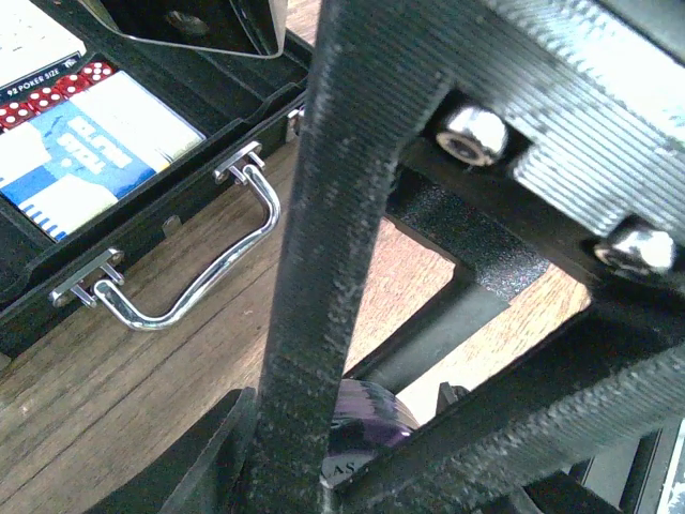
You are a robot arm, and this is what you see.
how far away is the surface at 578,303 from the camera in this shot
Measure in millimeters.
About 269mm from the camera.
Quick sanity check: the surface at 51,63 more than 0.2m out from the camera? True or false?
true
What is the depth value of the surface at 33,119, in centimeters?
Approximately 21.1cm.
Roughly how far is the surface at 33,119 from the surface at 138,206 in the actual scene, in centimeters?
It's about 7.8cm.
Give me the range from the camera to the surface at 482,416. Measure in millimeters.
56mm or so.
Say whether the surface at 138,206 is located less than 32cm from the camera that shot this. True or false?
true
